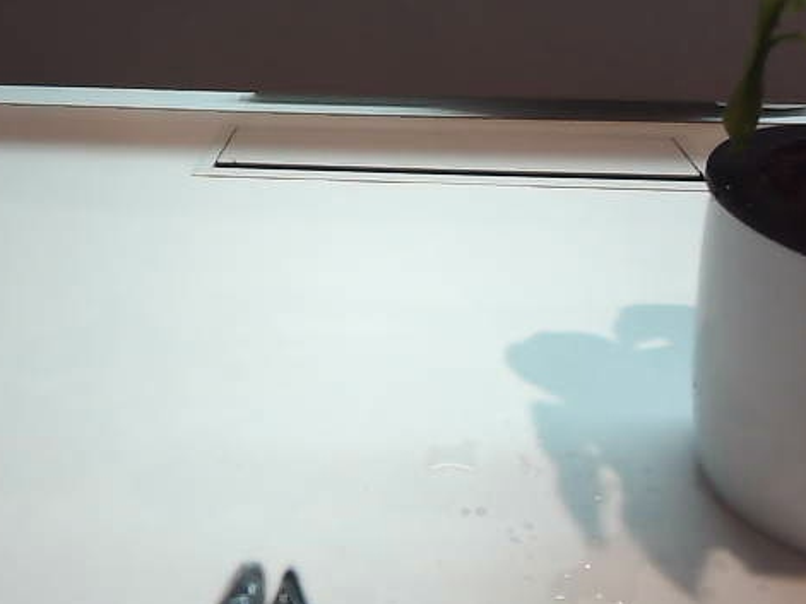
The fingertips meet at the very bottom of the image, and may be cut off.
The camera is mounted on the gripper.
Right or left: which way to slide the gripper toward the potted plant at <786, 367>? Going by the photo, right.
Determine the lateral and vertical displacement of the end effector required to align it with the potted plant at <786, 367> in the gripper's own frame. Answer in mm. You'd move 146 mm right and 61 mm down.
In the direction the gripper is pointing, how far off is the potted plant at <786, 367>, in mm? Estimated 139 mm.
